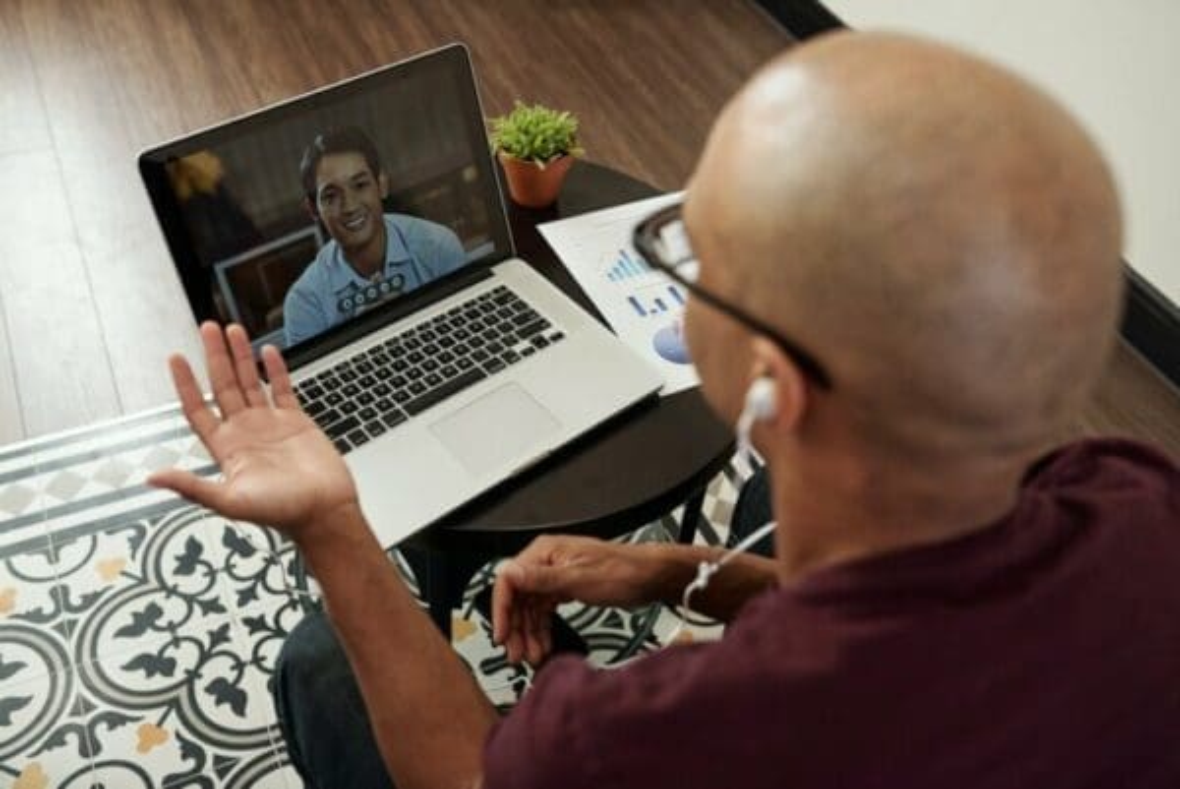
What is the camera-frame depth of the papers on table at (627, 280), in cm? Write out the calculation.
Edge pixels: (619, 205), (665, 395)
Actual size across the line of sight ≈ 23.4 cm
Size in the image = sqrt((665 - 619)^2 + (395 - 205)^2) = 195 px
Focal length ≈ 1080 px
Depth = focal length * actual size / size in the image = 1080 * 23.4 / 195 = 129.6 cm
